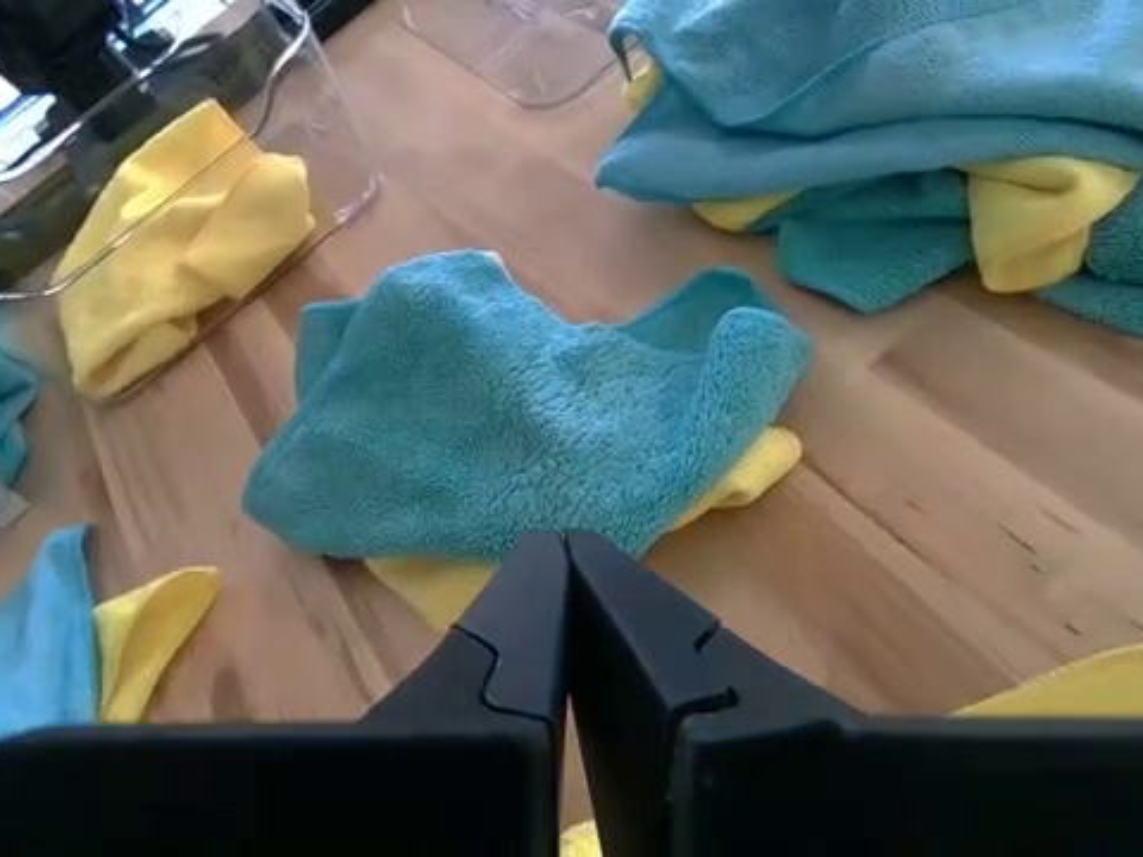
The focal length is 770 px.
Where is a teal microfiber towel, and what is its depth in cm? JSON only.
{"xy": [496, 420], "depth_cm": 29.1}
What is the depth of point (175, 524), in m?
0.399
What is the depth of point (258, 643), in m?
0.340
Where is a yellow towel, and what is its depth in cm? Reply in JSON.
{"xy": [201, 251], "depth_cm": 45.4}
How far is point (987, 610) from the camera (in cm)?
24.3
